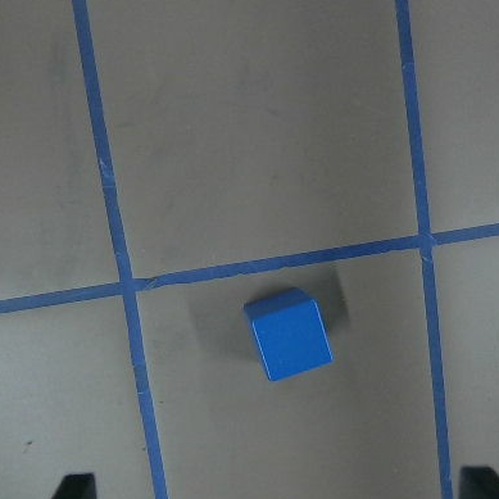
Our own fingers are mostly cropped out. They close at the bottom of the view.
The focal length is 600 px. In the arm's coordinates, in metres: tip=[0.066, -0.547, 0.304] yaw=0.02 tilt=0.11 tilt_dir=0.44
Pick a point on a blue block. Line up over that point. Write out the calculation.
Blue block: at (285, 320)
Where the gripper would land: (207, 317)
Gap right in the image: about 0.052 m
Gap up in the image: about 0.004 m
Image right, in the arm's axes = (cos(yaw), sin(yaw)) = (cos(0.02), sin(0.02)) = (1.000, 0.020)
Image up, in the arm's axes = (-sin(yaw), cos(yaw)) = (-0.020, 1.000)
Move = gap right * image right + gap up * image up = 0.052 * (1.000, 0.020) + 0.004 * (-0.020, 1.000) = (0.052, 0.005) m
Target = tip + move = (0.066, -0.547) + (0.052, 0.005) = (0.118, -0.542) m
Distance to move = sqrt(0.052^2 + 0.005^2) = 0.052 m
Already lined up (within 0.02 m)? 0.052 >= 0.02, so no
